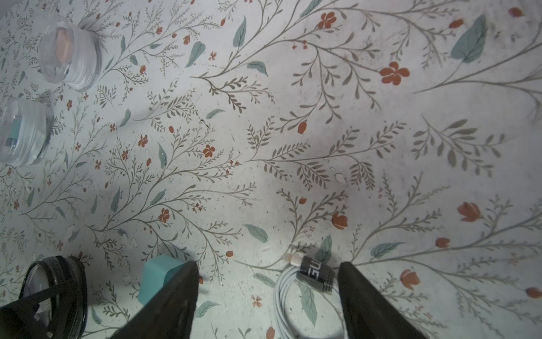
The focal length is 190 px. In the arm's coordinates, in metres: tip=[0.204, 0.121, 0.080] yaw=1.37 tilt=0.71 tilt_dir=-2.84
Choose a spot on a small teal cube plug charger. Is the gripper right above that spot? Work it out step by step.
Small teal cube plug charger: at (160, 275)
Where the gripper would land: (302, 242)
Offset right in the image ≈ -0.128 m
Offset up in the image ≈ -0.033 m
Image right, in the arm's axes = (cos(yaw), sin(yaw)) = (cos(1.37), sin(1.37)) = (0.199, 0.980)
Image up, in the arm's axes = (-sin(yaw), cos(yaw)) = (-0.980, 0.199)
Move = offset right · image right + offset up · image up = -0.128 · (0.199, 0.980) + (-0.033) · (-0.980, 0.199) = (0.007, -0.132) m
Goal = tip + move = (0.204, 0.121) + (0.007, -0.132) = (0.211, -0.011) m
Length of the move = √(0.007² + (-0.132)²) = 0.132 m
Lined up (within 0.02 m)? 0.132 ≥ 0.02, so no
